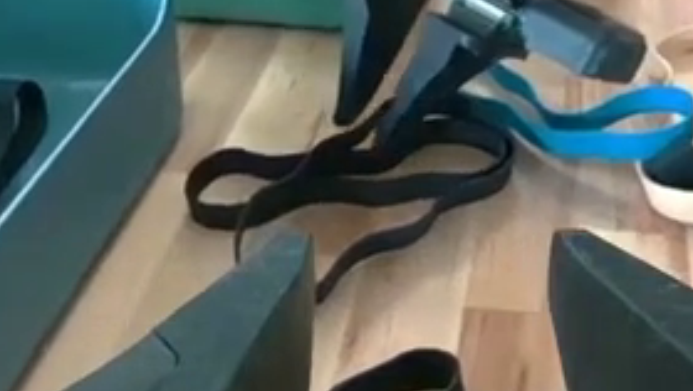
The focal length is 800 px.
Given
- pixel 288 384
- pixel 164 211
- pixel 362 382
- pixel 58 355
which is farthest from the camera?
pixel 164 211

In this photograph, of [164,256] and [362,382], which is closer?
[362,382]

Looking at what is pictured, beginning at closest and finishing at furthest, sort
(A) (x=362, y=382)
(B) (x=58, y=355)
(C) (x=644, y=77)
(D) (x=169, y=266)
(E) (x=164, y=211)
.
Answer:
(A) (x=362, y=382), (B) (x=58, y=355), (D) (x=169, y=266), (E) (x=164, y=211), (C) (x=644, y=77)

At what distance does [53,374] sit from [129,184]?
0.091 meters

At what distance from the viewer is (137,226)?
374 millimetres

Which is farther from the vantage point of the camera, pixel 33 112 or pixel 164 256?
pixel 33 112

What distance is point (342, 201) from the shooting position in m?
0.370

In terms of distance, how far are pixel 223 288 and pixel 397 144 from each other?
293mm

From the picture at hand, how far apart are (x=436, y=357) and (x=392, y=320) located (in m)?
0.037

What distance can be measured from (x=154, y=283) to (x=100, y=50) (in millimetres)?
161

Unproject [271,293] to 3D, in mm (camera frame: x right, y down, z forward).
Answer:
(-8, 10, 84)

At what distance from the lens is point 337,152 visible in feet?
1.215

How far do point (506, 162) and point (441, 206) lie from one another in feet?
0.124

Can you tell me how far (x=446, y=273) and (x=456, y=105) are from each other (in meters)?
0.095

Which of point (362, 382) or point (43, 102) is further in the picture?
point (43, 102)

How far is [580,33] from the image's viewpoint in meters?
0.278

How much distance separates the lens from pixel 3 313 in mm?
288

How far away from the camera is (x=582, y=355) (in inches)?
3.73

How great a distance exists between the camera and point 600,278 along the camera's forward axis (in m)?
0.089

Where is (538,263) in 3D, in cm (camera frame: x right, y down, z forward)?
(7.9, 2.8, 33.2)

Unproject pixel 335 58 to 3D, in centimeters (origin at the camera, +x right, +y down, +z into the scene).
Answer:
(-0.6, -8.0, 46.4)

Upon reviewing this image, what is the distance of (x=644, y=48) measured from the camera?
0.292 m

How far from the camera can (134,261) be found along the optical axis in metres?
0.358
